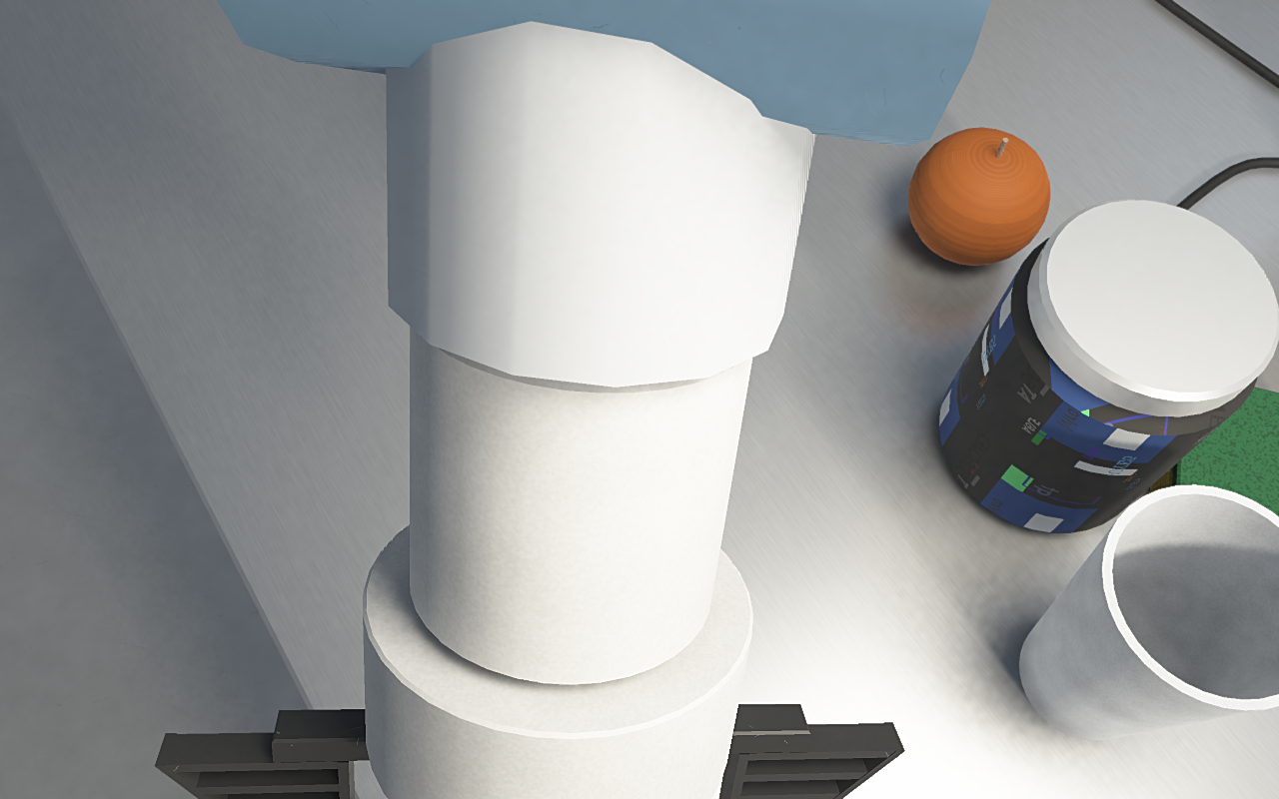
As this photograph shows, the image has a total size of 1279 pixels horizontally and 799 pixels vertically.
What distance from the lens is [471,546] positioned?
16.7 cm

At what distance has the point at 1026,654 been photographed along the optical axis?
16.31 inches

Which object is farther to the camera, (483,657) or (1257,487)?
(1257,487)

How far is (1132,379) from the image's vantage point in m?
0.349

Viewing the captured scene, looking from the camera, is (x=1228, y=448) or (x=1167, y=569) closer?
(x=1167, y=569)

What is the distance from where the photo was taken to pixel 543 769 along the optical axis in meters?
0.173

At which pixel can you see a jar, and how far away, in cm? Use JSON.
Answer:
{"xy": [1106, 364], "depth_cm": 35.1}

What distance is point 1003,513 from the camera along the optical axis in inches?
17.42

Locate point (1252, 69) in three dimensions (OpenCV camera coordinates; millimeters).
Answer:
(317, -171, 570)

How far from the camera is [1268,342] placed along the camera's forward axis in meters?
0.357

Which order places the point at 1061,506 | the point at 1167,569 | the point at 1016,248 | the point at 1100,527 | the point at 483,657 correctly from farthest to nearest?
the point at 1016,248
the point at 1100,527
the point at 1061,506
the point at 1167,569
the point at 483,657

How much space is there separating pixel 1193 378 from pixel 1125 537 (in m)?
0.057

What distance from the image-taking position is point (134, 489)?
1.256 meters

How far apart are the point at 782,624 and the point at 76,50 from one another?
0.446m

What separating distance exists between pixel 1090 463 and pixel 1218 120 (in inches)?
10.62

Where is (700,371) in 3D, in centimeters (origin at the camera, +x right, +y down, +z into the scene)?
(0.8, -0.4, 14.9)

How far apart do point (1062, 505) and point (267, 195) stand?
0.374 metres

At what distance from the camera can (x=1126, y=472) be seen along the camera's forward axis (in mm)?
390
